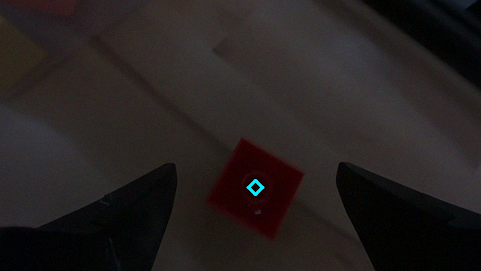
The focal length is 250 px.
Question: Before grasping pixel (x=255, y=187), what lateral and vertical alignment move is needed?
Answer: 0.004m left / 0.003m down

